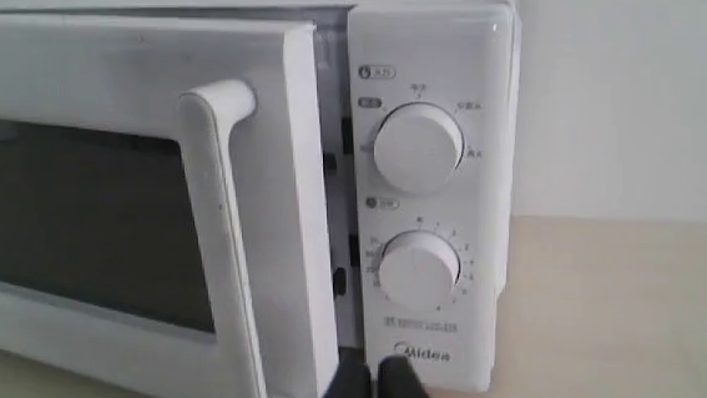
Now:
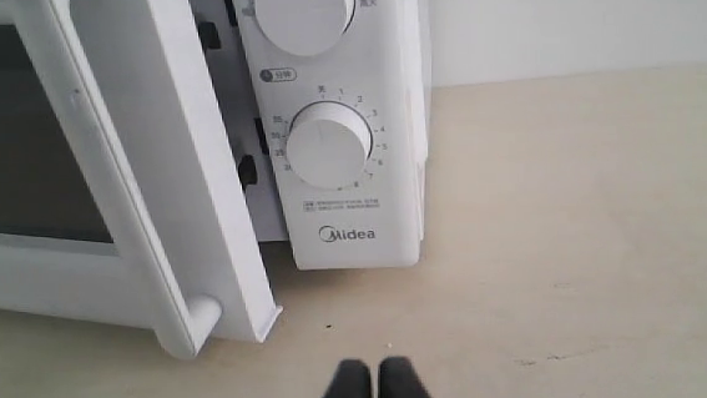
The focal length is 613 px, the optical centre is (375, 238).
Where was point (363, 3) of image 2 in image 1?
[470, 154]
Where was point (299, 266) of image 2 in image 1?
hidden
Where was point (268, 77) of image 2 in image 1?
[373, 204]
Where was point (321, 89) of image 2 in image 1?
[419, 220]
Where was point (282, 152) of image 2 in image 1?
[372, 270]
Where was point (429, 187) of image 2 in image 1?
[501, 314]
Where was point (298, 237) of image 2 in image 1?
[373, 348]
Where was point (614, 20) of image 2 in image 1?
[695, 175]
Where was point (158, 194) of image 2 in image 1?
[263, 297]
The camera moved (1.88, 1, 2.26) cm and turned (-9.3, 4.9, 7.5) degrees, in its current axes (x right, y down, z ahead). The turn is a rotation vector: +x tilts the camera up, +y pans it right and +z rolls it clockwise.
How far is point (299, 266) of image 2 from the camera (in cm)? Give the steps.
In image 1: hidden, so can't triangulate
Depth ≈ 40.4 cm
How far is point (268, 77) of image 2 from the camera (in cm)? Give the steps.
In image 1: (373, 204)
Lens distortion: small
Corrected for the turn = (373, 204) rotated by (9.3, -4.9, -7.5) degrees = (309, 106)
Disparity in x = 309 - 268 = 41 px
Pixels from centre = 309 - 375 = -66 px
Depth = (focal length * move right - pixels from centre * move ahead) / disparity = (613 * 1.88 - (-66) * 2.26) / 41 = (1152.44 - (-149.16)) / 41 = 1301.6 / 41 = 31.7 cm
